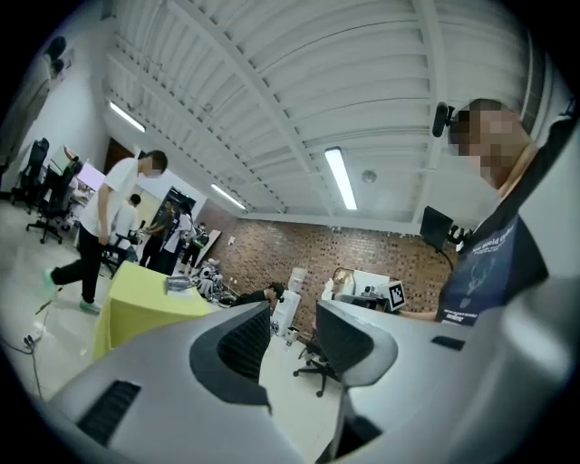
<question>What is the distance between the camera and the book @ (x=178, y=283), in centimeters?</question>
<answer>approx. 81.2 cm</answer>
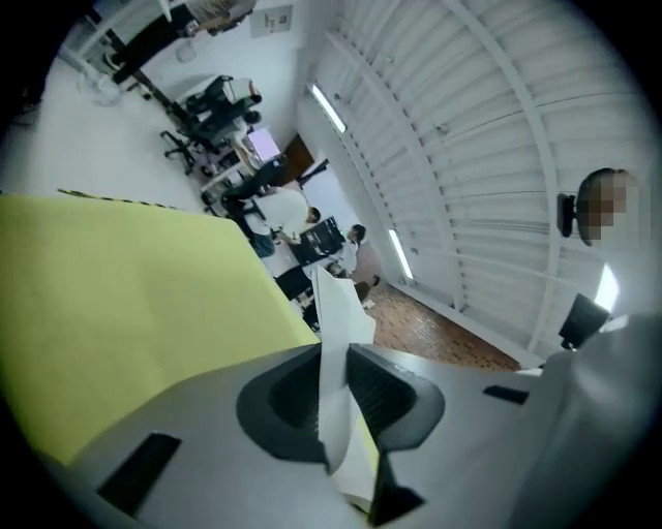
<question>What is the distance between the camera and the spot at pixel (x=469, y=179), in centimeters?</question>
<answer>approx. 142.0 cm</answer>
